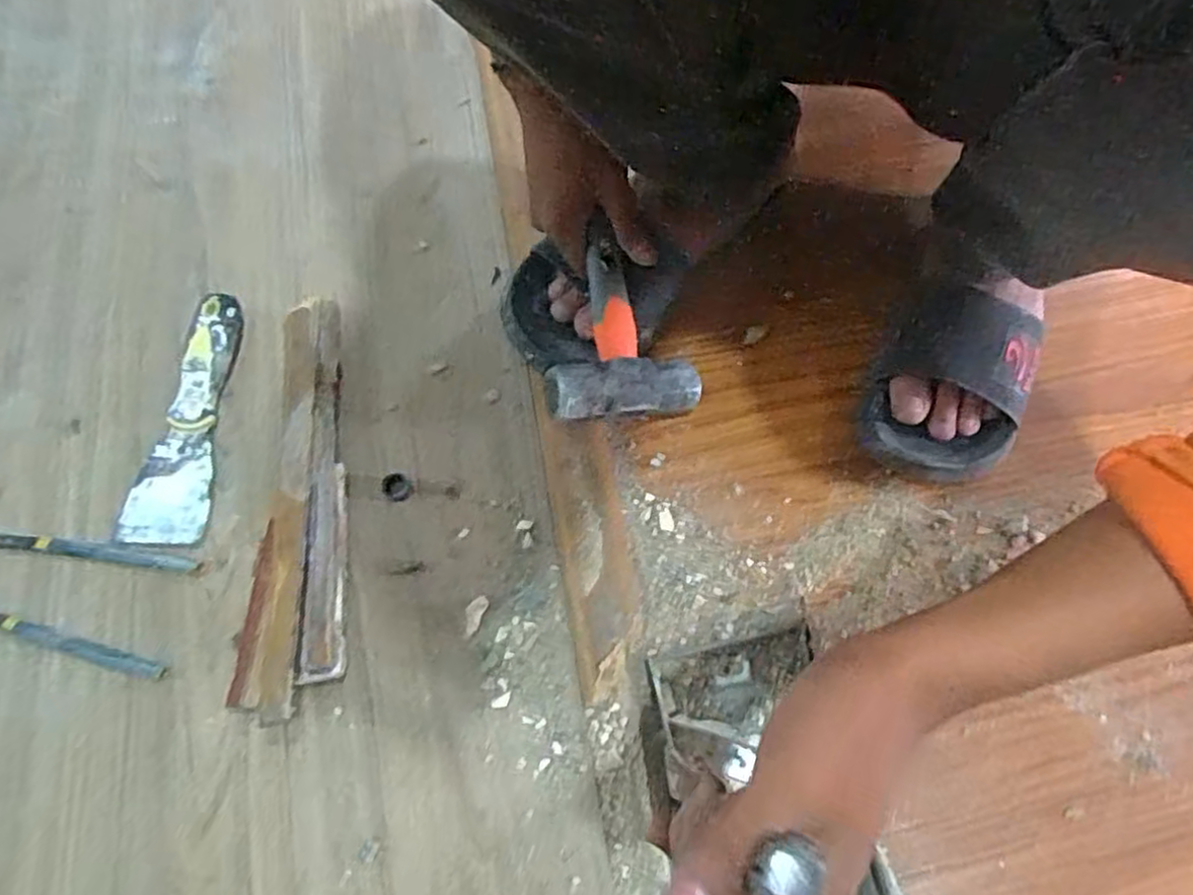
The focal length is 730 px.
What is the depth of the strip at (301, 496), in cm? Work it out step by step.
Opposite edges: (333, 302), (266, 724)
Physical size across the view ≈ 29.8 cm
Apparent size = √((333 − 266)² + (724 − 302)²) = 427 px
Depth = focal length × physical size / apparent size = 730 × 29.8 / 427 = 50.9 cm
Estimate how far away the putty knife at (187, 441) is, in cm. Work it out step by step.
Opposite edges: (234, 296), (139, 546)
Physical size across the view ≈ 19.5 cm
Apparent size = √((234 − 139)² + (546 − 296)²) = 267 px
Depth = focal length × physical size / apparent size = 730 × 19.5 / 267 = 53.3 cm
